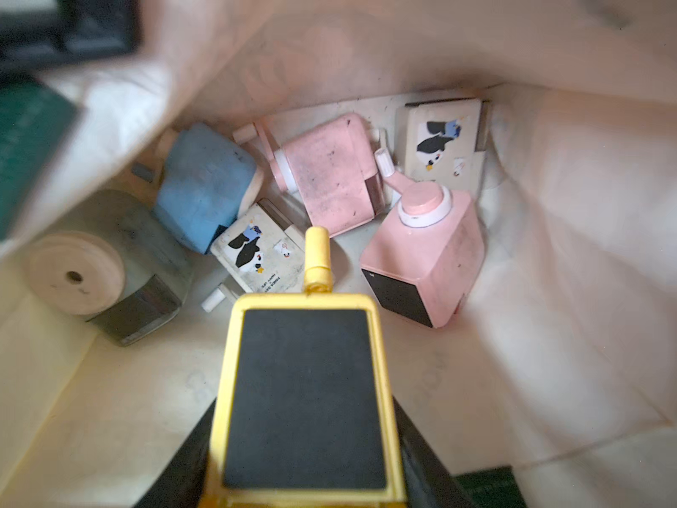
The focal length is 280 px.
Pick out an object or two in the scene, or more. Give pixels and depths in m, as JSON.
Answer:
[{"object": "yellow sharpener", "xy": [305, 396], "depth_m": 0.070}]

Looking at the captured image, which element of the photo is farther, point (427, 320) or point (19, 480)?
point (427, 320)

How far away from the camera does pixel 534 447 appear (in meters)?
0.151

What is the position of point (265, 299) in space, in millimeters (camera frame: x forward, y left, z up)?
(80, 22, -12)

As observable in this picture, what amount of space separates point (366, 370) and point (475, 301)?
0.165 m

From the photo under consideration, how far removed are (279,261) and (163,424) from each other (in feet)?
0.380

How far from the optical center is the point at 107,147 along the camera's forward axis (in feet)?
0.239

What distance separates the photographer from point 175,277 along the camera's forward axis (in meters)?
0.184

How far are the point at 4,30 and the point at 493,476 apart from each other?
0.747 feet

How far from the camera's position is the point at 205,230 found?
21.0cm

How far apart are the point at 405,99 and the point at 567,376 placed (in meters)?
0.198

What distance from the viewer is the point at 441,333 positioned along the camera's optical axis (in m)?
0.204

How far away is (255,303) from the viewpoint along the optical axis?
7.9cm

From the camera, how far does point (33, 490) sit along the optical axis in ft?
0.367

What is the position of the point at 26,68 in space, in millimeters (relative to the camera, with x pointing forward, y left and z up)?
(56, 72, 40)

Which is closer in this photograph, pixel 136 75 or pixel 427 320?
pixel 136 75

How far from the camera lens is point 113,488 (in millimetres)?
124

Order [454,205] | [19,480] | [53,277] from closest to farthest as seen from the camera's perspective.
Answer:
[19,480] < [53,277] < [454,205]
